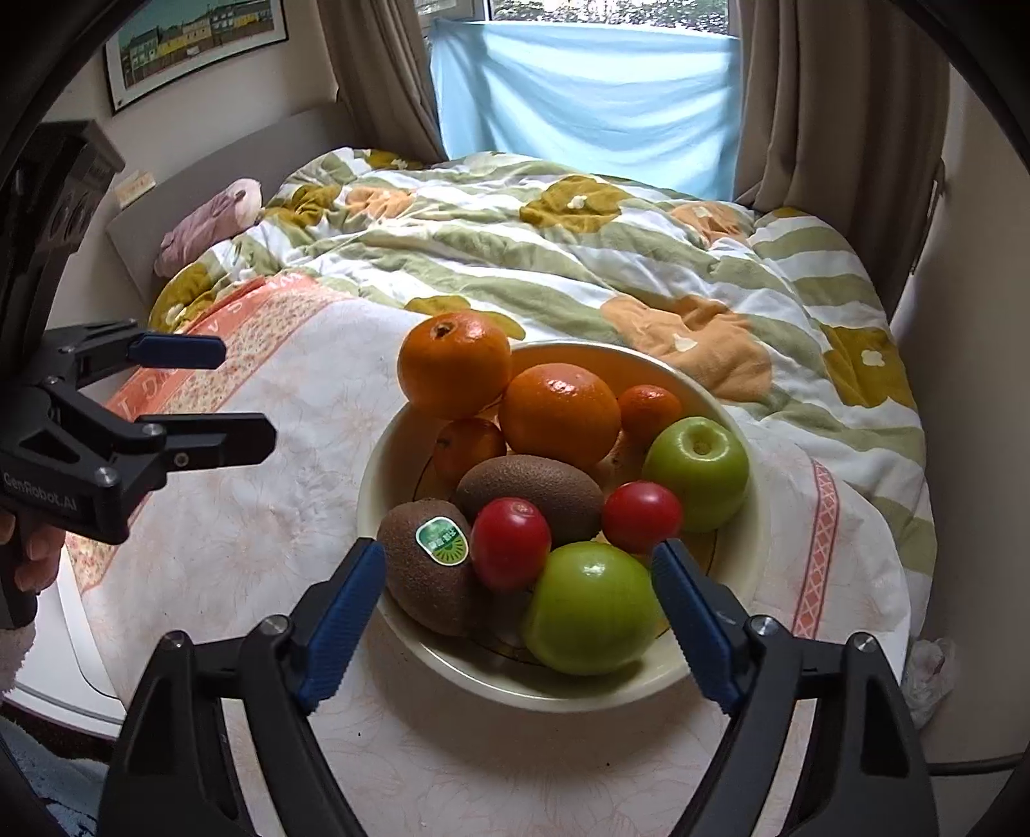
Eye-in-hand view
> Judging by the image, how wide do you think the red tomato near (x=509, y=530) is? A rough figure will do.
29 mm, roughly.
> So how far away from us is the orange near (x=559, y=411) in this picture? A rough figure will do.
Roughly 179 mm.
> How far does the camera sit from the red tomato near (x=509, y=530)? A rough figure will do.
It's 135 mm away.
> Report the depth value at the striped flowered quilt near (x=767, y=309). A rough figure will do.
I'd say 527 mm.
